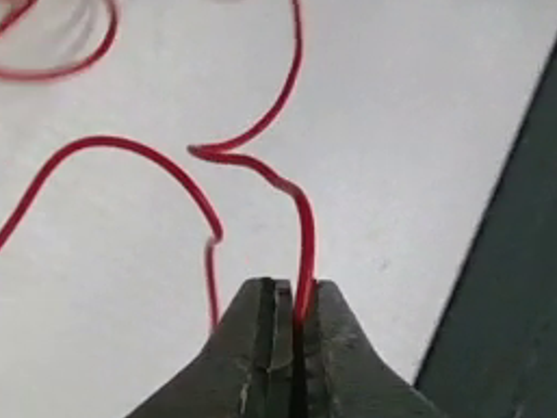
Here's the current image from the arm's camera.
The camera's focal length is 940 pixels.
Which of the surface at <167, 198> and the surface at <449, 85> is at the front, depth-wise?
surface at <167, 198>

